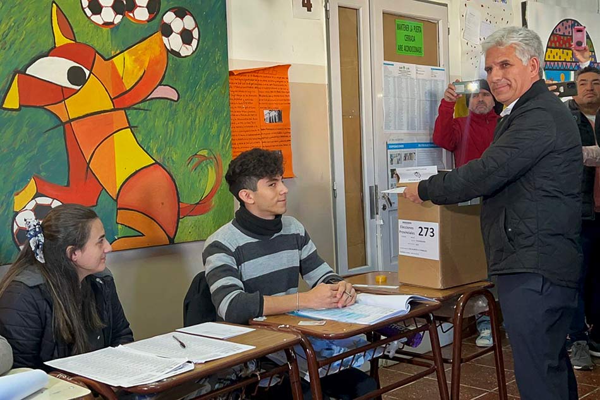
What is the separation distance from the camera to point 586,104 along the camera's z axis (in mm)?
3762

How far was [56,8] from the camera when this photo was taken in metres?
2.49

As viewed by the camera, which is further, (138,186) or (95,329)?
(138,186)

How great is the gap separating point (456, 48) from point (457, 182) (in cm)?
225

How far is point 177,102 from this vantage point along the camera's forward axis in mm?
2838

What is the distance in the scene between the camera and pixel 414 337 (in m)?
2.49

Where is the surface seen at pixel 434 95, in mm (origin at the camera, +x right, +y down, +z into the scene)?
(834, -645, 4133)

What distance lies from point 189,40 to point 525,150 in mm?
1496

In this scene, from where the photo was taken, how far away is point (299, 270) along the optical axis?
8.48 feet

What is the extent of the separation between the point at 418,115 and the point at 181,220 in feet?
5.86

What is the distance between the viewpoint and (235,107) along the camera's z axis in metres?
3.08

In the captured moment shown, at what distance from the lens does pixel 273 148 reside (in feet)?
10.6

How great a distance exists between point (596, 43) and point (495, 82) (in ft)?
12.3

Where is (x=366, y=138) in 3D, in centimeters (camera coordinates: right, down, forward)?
(37, -34, 374)

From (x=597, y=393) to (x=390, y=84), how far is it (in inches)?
76.9

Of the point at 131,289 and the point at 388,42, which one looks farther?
the point at 388,42

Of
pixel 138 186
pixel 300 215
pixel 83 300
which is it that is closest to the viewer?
pixel 83 300

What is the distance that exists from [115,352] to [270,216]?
877 mm

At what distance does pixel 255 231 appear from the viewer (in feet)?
7.97

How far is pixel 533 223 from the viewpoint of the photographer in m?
2.18

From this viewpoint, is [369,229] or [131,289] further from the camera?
[369,229]

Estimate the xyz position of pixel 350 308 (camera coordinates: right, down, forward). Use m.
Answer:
(0.17, 0.36, 2.24)

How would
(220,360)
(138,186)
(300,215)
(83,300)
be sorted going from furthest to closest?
(300,215), (138,186), (83,300), (220,360)
